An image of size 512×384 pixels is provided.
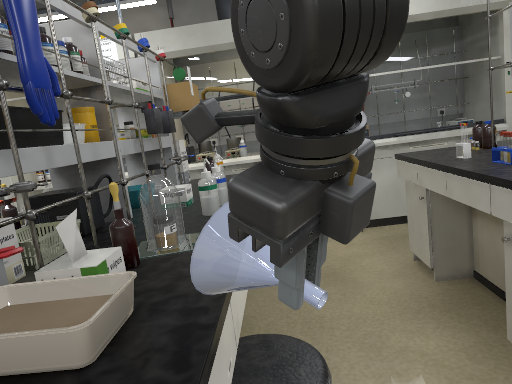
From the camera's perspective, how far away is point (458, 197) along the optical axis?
1.84m

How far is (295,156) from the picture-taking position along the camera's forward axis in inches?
8.73

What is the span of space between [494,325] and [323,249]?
2.04m

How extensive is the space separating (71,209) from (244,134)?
3.11m

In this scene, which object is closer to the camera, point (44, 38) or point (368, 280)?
point (44, 38)

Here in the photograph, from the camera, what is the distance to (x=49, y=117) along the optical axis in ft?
3.12

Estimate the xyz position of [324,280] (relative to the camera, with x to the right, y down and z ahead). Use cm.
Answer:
(48.1, 62.1, 270.9)

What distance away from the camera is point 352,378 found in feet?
5.43

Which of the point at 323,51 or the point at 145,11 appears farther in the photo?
the point at 145,11

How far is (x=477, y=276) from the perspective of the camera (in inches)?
94.06

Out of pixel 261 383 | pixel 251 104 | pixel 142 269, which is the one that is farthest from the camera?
pixel 251 104

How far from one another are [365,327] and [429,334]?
1.014ft

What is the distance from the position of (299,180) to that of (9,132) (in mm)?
826

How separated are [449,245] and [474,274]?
0.24m

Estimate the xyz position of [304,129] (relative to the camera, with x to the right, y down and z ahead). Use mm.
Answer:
(28, -35, 219)

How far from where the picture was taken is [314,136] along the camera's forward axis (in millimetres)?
216

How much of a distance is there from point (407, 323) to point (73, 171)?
1782 mm

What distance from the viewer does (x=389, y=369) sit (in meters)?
1.68

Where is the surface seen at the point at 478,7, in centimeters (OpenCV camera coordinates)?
(192.0, -159.2, 332.9)

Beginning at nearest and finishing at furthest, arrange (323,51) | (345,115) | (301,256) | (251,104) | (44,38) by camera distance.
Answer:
(323,51)
(345,115)
(301,256)
(44,38)
(251,104)

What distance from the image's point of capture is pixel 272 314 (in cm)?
231.7

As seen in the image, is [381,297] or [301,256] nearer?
[301,256]

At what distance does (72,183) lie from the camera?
1.60 metres
